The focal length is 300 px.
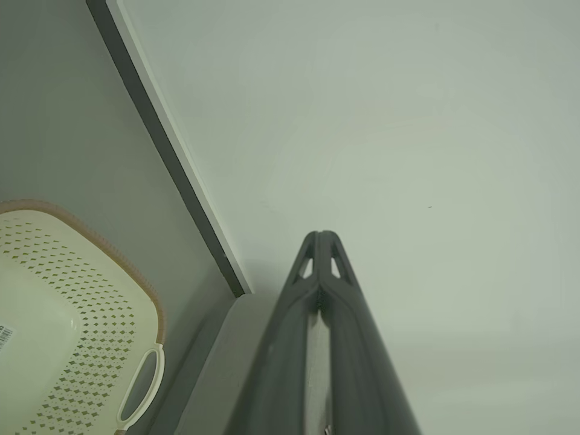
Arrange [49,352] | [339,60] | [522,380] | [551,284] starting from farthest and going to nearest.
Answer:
[522,380]
[551,284]
[339,60]
[49,352]

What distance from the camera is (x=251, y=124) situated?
60.9 centimetres

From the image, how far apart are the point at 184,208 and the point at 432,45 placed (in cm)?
64.3

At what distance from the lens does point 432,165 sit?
58.9 cm

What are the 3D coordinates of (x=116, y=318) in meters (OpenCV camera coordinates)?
(-0.258, 0.151, 0.450)

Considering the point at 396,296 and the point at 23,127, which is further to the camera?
the point at 396,296

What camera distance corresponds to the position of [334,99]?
56.0cm

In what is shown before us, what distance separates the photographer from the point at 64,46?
1.740 ft

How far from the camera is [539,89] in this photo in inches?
19.00

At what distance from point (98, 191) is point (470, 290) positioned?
2.831ft

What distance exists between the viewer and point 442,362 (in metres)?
0.816

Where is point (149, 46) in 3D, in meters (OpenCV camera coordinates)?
(-0.259, -0.317, 0.569)

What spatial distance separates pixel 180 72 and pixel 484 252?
2.508 feet

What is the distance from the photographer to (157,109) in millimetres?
625

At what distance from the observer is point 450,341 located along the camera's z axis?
786mm

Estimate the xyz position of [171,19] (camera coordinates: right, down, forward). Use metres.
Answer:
(-0.208, -0.350, 0.539)

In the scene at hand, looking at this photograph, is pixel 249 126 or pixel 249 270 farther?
pixel 249 270

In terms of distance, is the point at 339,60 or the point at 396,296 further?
the point at 396,296

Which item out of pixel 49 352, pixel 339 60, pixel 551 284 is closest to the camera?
pixel 49 352

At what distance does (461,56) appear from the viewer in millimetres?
485

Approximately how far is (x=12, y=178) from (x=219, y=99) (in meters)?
0.349

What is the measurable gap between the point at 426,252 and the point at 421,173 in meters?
0.213

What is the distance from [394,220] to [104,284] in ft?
1.854
